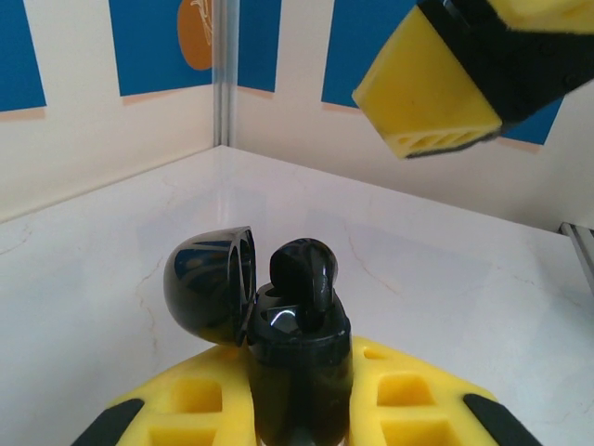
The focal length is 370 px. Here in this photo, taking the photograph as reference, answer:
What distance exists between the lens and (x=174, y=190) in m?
0.608

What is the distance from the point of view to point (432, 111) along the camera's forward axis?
127 millimetres

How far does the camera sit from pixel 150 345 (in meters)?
0.321

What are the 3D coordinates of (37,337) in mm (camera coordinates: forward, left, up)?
(315, 227, -101)

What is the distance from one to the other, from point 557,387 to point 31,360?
45.2 cm

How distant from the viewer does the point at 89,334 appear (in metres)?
0.325

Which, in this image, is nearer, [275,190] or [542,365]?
[542,365]

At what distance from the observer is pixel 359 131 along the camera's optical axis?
2.463 feet

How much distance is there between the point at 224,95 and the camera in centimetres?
83.1

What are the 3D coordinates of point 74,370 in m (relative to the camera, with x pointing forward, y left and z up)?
(0.291, 0.179, -0.119)

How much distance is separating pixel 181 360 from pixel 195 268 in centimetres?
27.8

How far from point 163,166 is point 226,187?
5.97 inches

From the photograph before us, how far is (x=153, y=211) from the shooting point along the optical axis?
0.536 meters

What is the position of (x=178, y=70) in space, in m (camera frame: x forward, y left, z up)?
(0.712, 0.233, 0.299)

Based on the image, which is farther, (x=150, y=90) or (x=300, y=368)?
(x=150, y=90)

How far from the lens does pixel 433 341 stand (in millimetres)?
358

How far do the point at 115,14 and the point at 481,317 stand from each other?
66.8 cm

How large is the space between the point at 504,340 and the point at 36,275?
49.5 cm

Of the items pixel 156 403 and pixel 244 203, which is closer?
pixel 156 403

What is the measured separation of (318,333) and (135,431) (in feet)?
0.106

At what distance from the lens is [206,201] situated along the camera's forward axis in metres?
0.581

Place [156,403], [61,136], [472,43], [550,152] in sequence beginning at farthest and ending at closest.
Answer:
[550,152] → [61,136] → [472,43] → [156,403]

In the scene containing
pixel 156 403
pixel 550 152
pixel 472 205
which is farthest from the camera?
pixel 472 205
